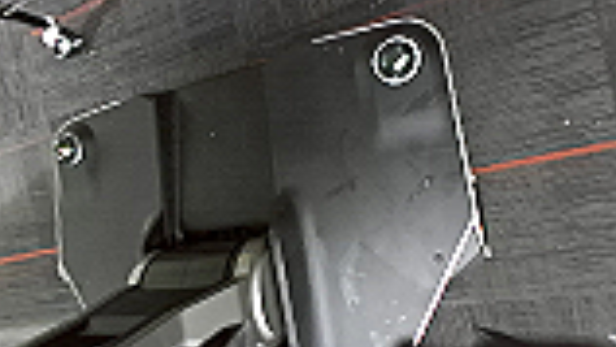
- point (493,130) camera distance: 64 cm
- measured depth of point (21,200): 103 cm
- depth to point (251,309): 37 cm
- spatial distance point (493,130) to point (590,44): 20 cm
